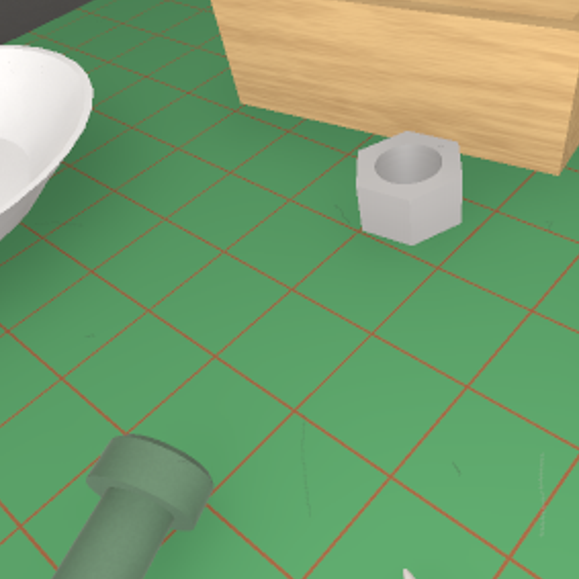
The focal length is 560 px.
Operator: Does the nut at pixel (410, 203) lie farther from the camera than the spot at (297, 176)?
Robot: nope
Operator: Does the tray at pixel (444, 52) lie farther from the camera than the spot at (330, 131)?
Robot: nope
Operator: Does the spot at (461, 451) lie farther from the camera than the spot at (221, 371)?
Robot: nope
Operator: Does the spot at (477, 367) lie farther from the camera than the spot at (541, 535)?
Robot: yep
Operator: How far does the spot at (119, 414) lie from the point of view of this shot? Roughly is fine.
Robot: The depth at the spot at (119, 414) is 156 mm.
